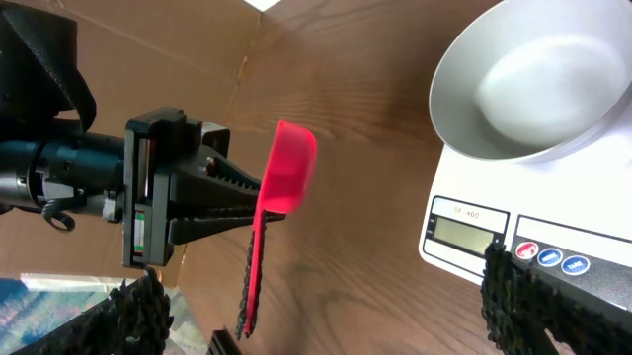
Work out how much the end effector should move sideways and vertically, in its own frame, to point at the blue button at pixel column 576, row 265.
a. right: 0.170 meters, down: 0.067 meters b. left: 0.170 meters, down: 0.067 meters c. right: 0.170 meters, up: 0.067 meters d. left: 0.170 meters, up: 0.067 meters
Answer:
a
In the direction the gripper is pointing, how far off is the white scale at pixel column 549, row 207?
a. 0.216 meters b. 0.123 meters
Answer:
b
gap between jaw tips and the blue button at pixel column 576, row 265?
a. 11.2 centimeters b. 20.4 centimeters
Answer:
b
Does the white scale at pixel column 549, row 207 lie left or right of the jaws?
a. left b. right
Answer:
b
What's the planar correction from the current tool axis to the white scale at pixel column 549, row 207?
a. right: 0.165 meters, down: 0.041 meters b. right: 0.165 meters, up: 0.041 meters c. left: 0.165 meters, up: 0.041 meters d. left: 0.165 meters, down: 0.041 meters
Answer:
a
